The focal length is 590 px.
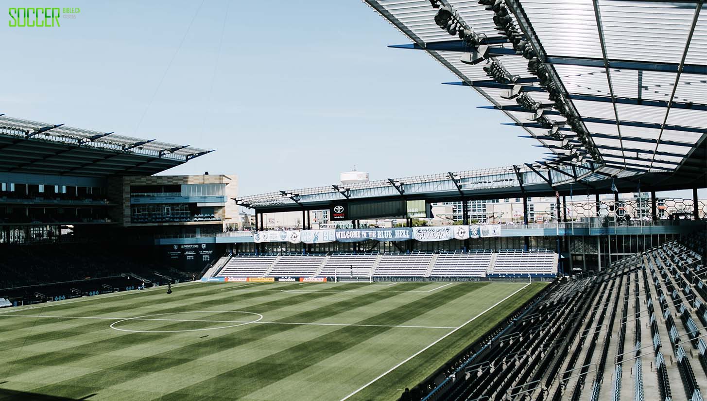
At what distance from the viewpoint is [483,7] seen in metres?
17.9

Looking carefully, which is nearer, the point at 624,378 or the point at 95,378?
the point at 624,378

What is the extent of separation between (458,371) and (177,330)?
23341 millimetres

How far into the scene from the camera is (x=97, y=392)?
80.5ft

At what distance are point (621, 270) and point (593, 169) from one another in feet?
28.0

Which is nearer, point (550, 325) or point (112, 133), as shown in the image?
point (550, 325)

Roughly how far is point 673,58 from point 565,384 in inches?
421

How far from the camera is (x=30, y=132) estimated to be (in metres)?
55.4

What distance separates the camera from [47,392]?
24.9 metres

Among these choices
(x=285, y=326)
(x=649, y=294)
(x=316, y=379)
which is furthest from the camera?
(x=285, y=326)

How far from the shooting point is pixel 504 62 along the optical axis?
22797 millimetres

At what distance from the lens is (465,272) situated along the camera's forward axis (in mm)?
65812

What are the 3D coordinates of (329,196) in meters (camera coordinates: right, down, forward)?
(-3.08, -0.57, 76.62)

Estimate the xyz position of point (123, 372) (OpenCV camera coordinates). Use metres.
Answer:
(-10.83, 8.08, 27.92)

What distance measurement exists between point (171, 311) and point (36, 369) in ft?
61.7

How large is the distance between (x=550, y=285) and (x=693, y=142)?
26.5 m

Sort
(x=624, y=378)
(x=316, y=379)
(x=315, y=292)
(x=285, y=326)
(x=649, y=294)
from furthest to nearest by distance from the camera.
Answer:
(x=315, y=292) > (x=285, y=326) > (x=649, y=294) > (x=316, y=379) > (x=624, y=378)

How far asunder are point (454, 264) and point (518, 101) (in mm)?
43531

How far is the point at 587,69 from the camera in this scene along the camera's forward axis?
20859 millimetres

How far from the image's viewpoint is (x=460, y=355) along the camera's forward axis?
79.5ft

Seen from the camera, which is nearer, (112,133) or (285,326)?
(285,326)

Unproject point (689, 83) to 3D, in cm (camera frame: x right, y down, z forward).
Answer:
(1111, -385, 1958)

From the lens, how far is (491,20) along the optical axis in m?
18.8
